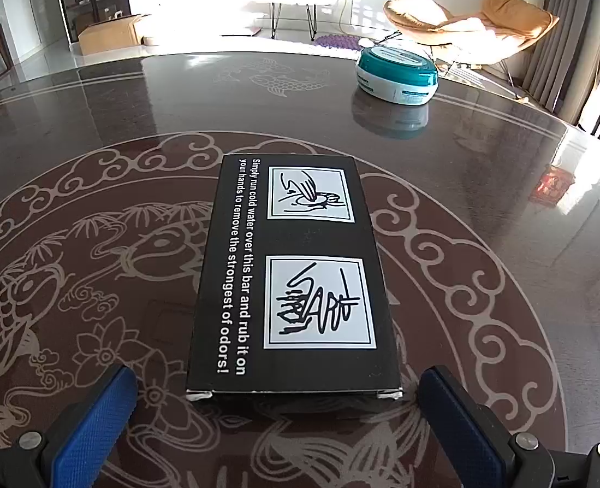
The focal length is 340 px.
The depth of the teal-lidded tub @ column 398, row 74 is 242 mm.
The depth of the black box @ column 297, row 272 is 101 mm.
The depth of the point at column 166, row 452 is 92 mm.
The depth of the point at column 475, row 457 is 65 mm.
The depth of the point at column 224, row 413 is 104 mm.
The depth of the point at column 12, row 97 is 325 mm.
